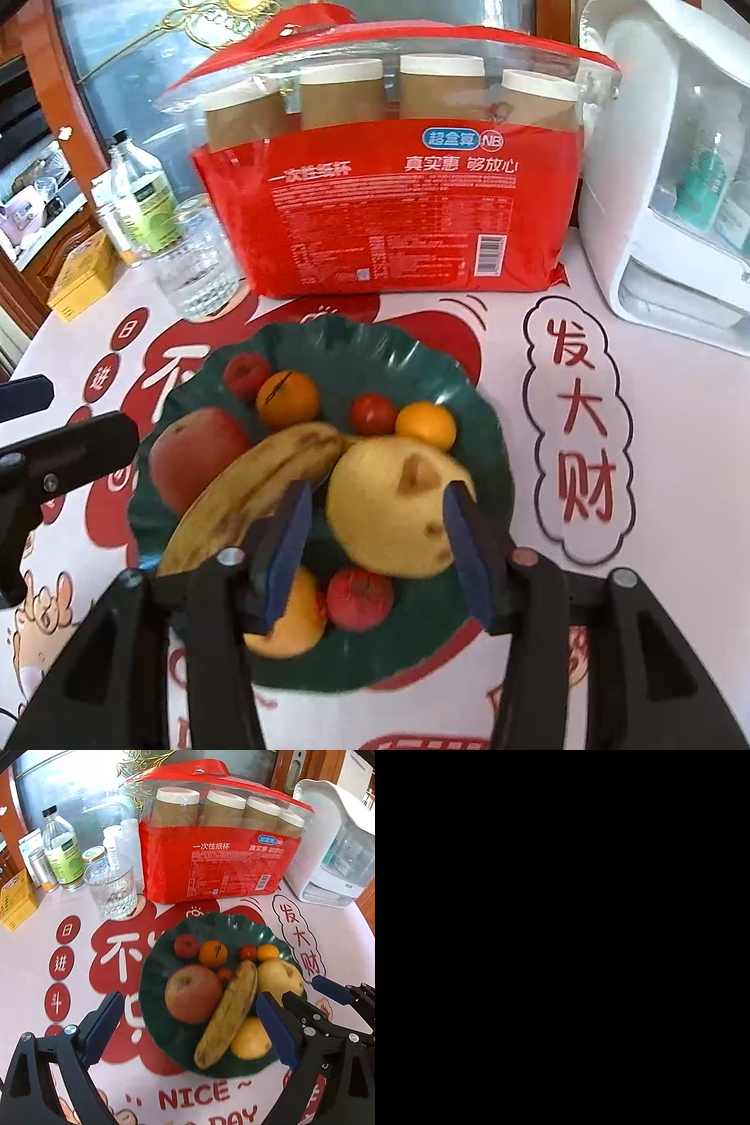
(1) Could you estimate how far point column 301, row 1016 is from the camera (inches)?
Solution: 4.5 inches
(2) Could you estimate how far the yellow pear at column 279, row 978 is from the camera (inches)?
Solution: 7.5 inches
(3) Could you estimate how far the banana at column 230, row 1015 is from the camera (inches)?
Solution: 6.3 inches
